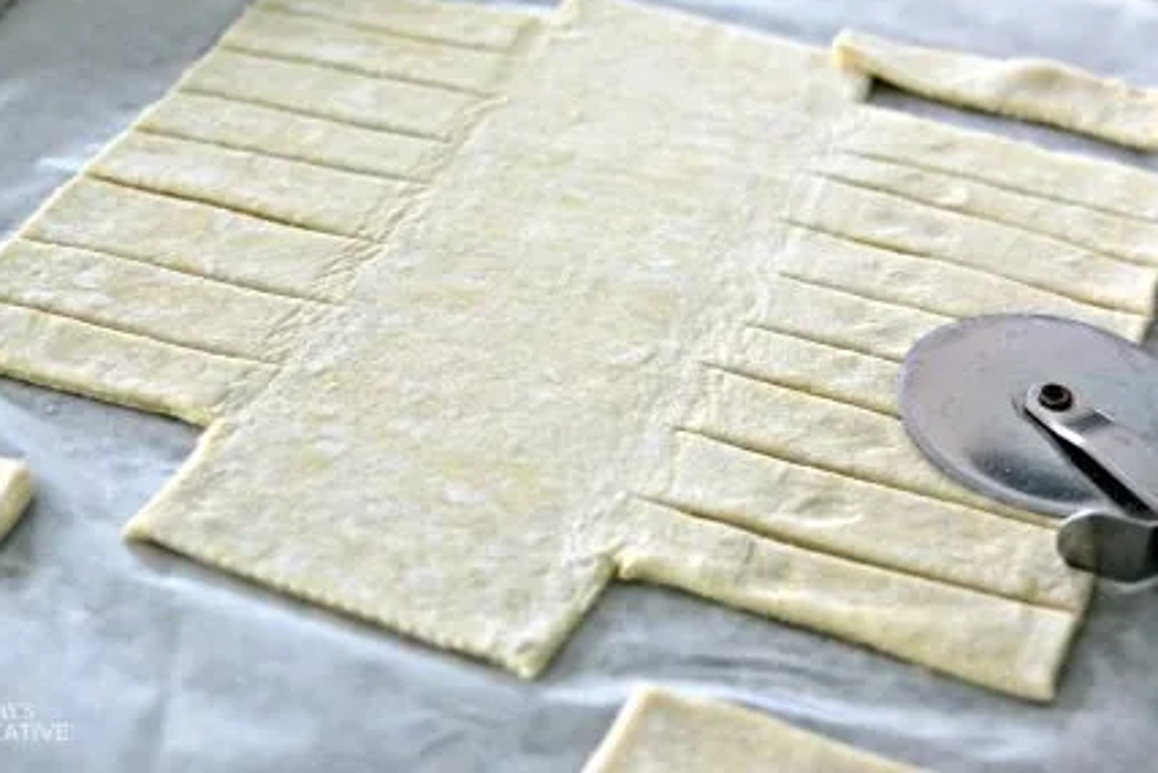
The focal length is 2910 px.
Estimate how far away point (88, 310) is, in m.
0.61
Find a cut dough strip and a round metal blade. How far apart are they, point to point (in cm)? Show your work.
Cut dough strip: pixel (852, 600), depth ≈ 55.6 cm
Round metal blade: pixel (1007, 440), depth ≈ 58.7 cm
Gap across the image ≈ 4.4 cm
Depth gap = 58.7 - 55.6 = 3.1 cm
Distance = sqrt(gap across the image^2 + depth gap^2) = sqrt(4.4^2 + 3.1^2) = 5.4 cm
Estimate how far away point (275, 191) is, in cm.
64.7
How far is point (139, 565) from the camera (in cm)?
55.9
